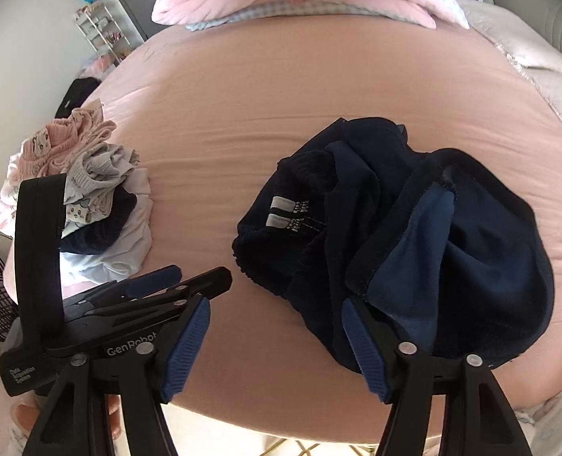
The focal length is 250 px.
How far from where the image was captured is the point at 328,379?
0.17m

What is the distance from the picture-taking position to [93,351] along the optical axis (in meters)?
0.07

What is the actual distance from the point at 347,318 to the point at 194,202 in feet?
0.76

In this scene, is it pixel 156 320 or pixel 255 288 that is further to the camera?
pixel 255 288

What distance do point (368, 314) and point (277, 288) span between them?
3.92 inches

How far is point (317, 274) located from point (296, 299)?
0.03 m

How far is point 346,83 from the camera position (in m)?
0.32

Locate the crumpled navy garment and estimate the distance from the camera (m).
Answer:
(418, 235), 0.126 m

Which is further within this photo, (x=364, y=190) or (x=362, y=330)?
(x=364, y=190)

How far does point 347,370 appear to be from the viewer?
16.9 centimetres

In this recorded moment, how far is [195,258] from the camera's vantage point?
0.25m

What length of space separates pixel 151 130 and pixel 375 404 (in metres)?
0.51

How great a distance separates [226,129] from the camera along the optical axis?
1.082ft

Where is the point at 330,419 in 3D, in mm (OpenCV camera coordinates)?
(41, 155, 152)

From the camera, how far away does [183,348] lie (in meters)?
0.08

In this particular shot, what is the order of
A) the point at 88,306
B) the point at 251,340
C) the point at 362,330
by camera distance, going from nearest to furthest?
the point at 362,330 → the point at 88,306 → the point at 251,340

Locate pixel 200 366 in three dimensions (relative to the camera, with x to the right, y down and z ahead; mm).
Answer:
(-75, 129, 195)

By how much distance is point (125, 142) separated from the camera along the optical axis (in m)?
0.40
